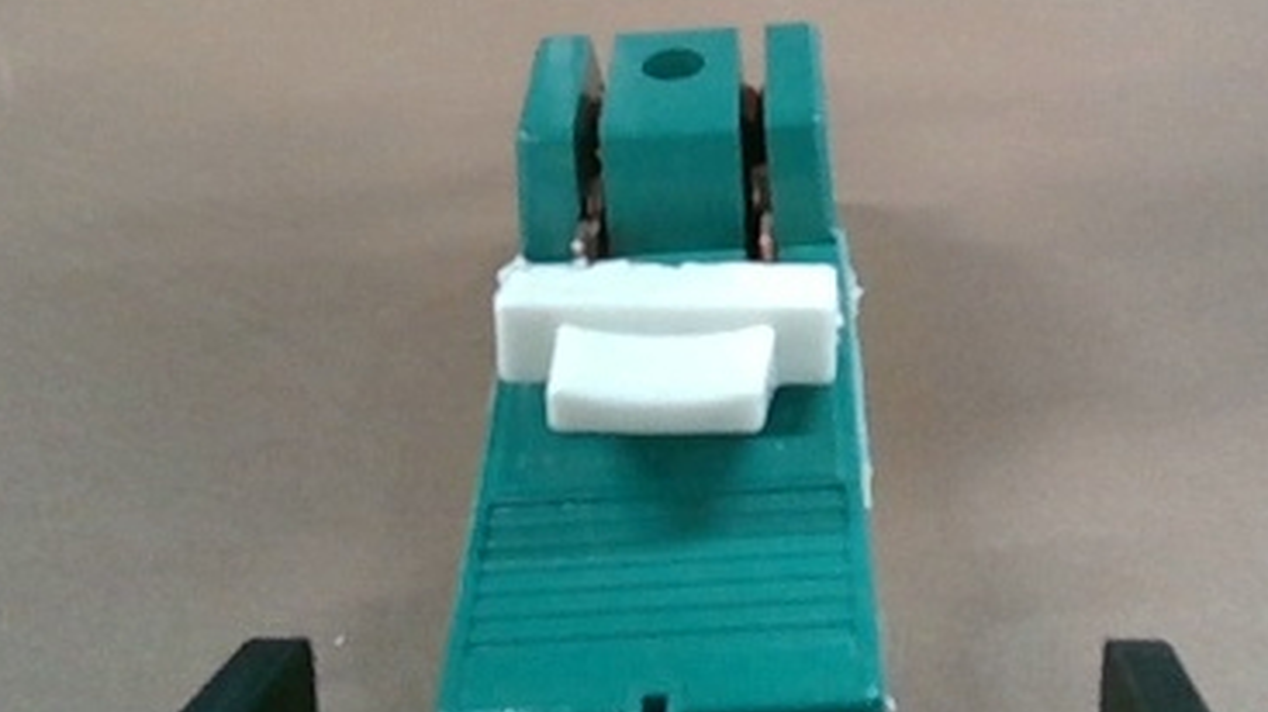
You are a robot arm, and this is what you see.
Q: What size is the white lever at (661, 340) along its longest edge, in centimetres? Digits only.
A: 4
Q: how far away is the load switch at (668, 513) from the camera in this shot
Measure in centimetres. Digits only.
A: 14
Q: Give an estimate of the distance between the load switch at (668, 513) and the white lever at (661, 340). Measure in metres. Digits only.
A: 0.02
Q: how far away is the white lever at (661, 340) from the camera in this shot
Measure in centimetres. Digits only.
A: 15
